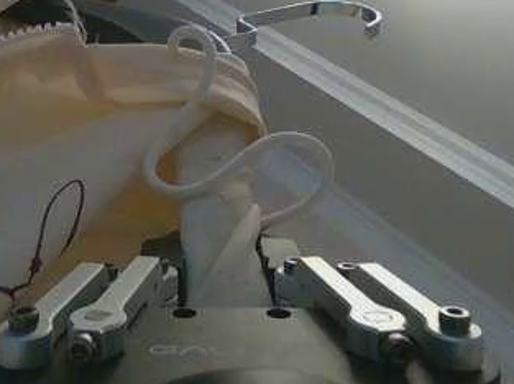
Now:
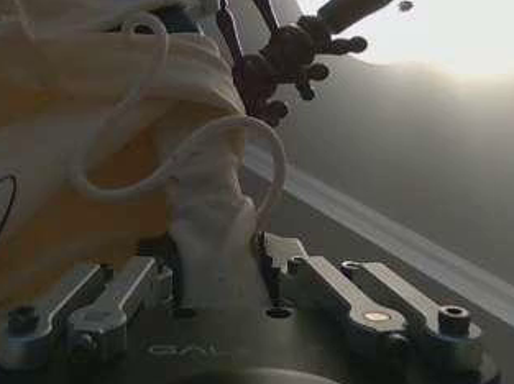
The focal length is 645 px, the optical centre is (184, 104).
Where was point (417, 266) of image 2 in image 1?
[353, 105]
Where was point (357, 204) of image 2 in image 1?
[299, 46]
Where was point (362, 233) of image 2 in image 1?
[302, 74]
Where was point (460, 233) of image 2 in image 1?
[396, 73]
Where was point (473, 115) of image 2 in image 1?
out of view
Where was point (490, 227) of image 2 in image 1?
[424, 67]
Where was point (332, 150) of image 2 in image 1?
out of view
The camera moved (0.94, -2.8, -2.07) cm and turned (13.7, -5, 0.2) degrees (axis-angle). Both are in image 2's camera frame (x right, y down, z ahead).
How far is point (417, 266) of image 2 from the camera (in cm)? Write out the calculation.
Same point in image 1: (353, 105)
Lens distortion: small
With the camera's turn undone = (353, 105) rotated by (-13.7, 5, -0.2) degrees = (421, 264)
Shift in x = 421 - 417 = 4 px, too small to triangulate
Depth ~ 310.4 cm
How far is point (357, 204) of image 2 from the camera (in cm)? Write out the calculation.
Same point in image 1: (299, 46)
Lens distortion: small
With the camera's turn undone = (299, 46) rotated by (-13.7, 5, -0.2) degrees = (360, 201)
Shift in x = 360 - 357 = 3 px, too small to triangulate
Depth ~ 353.5 cm
